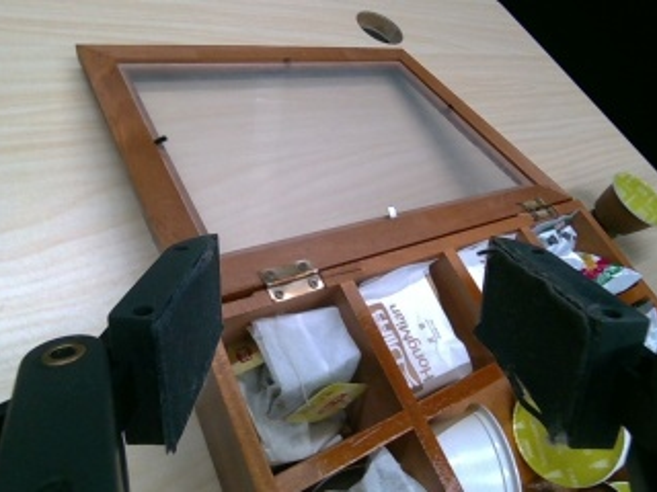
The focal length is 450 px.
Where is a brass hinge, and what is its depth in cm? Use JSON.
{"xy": [290, 281], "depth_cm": 18.1}
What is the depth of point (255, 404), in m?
0.172
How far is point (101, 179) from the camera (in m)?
0.233
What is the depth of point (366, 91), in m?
0.361
